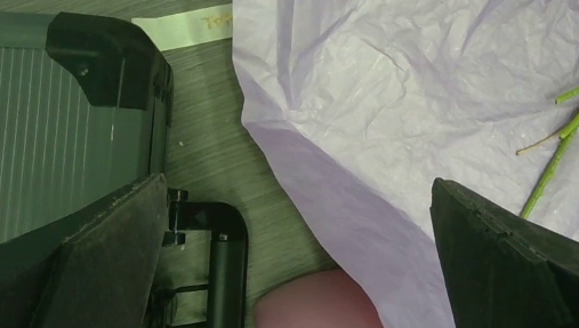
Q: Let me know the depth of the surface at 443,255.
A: Roughly 135 mm
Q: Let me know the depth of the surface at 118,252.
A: Roughly 114 mm
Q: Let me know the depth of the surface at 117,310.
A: Roughly 114 mm
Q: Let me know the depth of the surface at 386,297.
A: Roughly 263 mm
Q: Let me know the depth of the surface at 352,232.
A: Roughly 296 mm
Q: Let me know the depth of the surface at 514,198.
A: Roughly 376 mm
